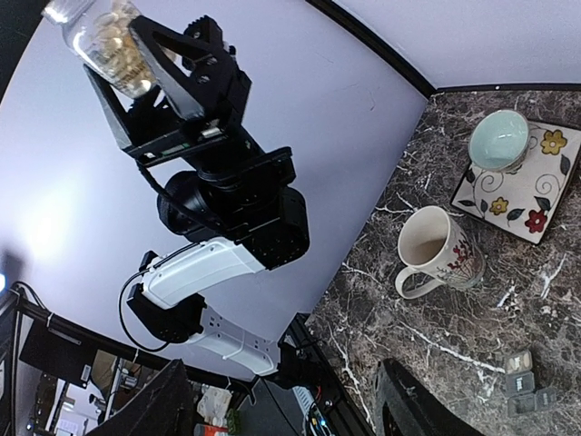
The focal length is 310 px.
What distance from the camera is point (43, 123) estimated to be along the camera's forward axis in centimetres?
52.9

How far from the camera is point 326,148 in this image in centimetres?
73.5

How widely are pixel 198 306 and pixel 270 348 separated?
180 millimetres

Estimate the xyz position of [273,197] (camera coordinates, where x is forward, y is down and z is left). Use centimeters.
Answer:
(30.7, -2.1, 0.8)

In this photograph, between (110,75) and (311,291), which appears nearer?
(110,75)

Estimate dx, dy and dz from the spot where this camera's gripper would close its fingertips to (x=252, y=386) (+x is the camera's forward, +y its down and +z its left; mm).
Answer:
(752, 455, 89)

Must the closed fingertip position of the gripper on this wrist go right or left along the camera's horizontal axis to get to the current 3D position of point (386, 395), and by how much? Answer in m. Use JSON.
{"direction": "right", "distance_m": 0.033}

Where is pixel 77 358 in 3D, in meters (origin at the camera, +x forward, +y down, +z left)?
(0.726, 0.417, 0.611)

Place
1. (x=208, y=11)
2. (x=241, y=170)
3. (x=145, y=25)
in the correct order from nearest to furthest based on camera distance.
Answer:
(x=145, y=25) → (x=241, y=170) → (x=208, y=11)

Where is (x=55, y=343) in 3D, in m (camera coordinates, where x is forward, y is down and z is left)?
(0.686, 0.362, 0.656)

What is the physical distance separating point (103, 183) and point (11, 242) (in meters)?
0.31

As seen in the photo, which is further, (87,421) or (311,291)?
(87,421)

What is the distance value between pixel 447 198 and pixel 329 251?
1.139 ft

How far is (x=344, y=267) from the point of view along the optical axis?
75.2cm

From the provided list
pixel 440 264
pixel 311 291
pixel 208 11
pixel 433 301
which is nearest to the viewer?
pixel 440 264

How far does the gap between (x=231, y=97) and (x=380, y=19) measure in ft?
1.97

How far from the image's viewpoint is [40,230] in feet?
1.91

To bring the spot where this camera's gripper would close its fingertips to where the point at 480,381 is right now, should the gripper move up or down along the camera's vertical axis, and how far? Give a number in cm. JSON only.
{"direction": "down", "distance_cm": 18.1}

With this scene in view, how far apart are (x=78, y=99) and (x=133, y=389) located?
88.2 cm

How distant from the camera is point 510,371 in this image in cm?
29.5

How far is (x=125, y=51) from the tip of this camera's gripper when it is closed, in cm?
19.9

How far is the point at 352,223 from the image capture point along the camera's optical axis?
806mm

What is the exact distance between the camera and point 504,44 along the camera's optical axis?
418 millimetres

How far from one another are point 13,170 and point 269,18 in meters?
0.69

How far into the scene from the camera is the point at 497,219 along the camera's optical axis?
0.42m

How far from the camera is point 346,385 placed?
561 mm

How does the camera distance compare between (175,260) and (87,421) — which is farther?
(87,421)
